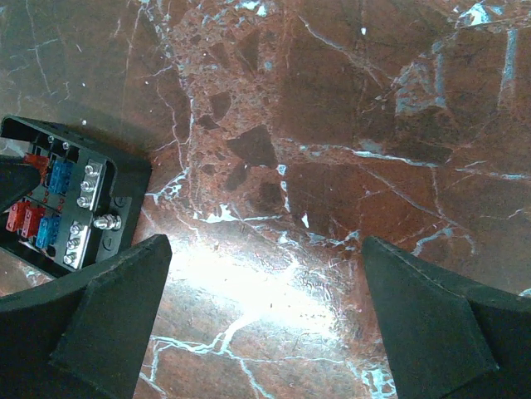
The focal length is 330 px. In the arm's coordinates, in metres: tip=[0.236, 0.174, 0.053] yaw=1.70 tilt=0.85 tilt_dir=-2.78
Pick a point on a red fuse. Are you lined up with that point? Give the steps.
Red fuse: at (34, 214)
Where the gripper would land if lowered straight down: (277, 228)
Offset right in the picture ≈ -0.150 m
Offset up in the picture ≈ 0.007 m
Picture right, in the arm's axes = (cos(yaw), sin(yaw)) = (cos(1.70), sin(1.70)) = (-0.129, 0.992)
Picture up, in the arm's axes = (-sin(yaw), cos(yaw)) = (-0.992, -0.129)
Move = offset right × picture right + offset up × picture up = -0.150 × (-0.129, 0.992) + 0.007 × (-0.992, -0.129) = (0.012, -0.150) m
Goal = tip + move = (0.236, 0.174) + (0.012, -0.150) = (0.248, 0.024) m
Distance to move = √(0.012² + (-0.150)²) = 0.150 m
Lined up (within 0.02 m)? 0.150 ≥ 0.02, so no
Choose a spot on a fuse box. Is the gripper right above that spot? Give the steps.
Fuse box: at (76, 220)
Where the gripper would land if lowered straight down: (277, 228)
Offset right in the picture ≈ -0.120 m
Offset up in the picture ≈ 0.003 m
Picture right, in the arm's axes = (cos(yaw), sin(yaw)) = (cos(1.70), sin(1.70)) = (-0.129, 0.992)
Picture up, in the arm's axes = (-sin(yaw), cos(yaw)) = (-0.992, -0.129)
Move = offset right × picture right + offset up × picture up = -0.120 × (-0.129, 0.992) + 0.003 × (-0.992, -0.129) = (0.013, -0.119) m
Goal = tip + move = (0.236, 0.174) + (0.013, -0.119) = (0.249, 0.055) m
Distance to move = √(0.013² + (-0.119)²) = 0.120 m
Lined up (within 0.02 m)? 0.120 ≥ 0.02, so no
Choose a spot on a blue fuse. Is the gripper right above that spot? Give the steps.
Blue fuse: at (48, 228)
Where the gripper would land if lowered straight down: (277, 228)
Offset right in the picture ≈ -0.139 m
Offset up in the picture ≈ -0.001 m
Picture right, in the arm's axes = (cos(yaw), sin(yaw)) = (cos(1.70), sin(1.70)) = (-0.129, 0.992)
Picture up, in the arm's axes = (-sin(yaw), cos(yaw)) = (-0.992, -0.129)
Move = offset right × picture right + offset up × picture up = -0.139 × (-0.129, 0.992) + (-0.001) × (-0.992, -0.129) = (0.019, -0.138) m
Goal = tip + move = (0.236, 0.174) + (0.019, -0.138) = (0.255, 0.036) m
Distance to move = √(0.019² + (-0.138)²) = 0.139 m
Lined up (within 0.02 m)? 0.139 ≥ 0.02, so no
